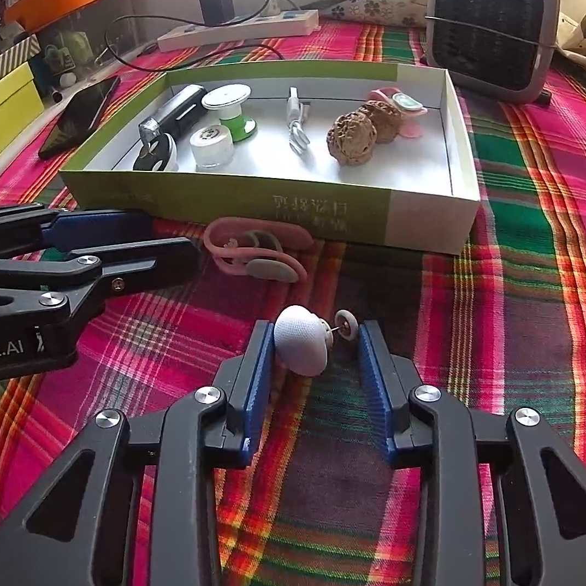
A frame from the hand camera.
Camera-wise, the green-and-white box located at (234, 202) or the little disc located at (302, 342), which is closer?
little disc
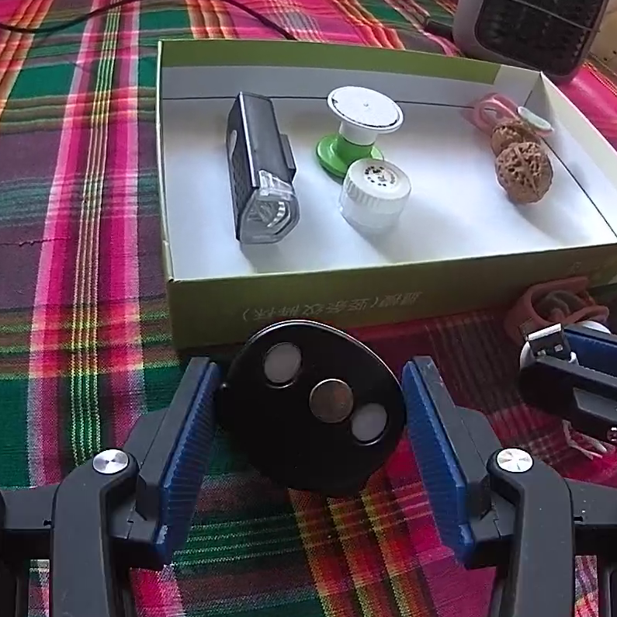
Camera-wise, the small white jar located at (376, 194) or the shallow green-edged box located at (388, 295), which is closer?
shallow green-edged box
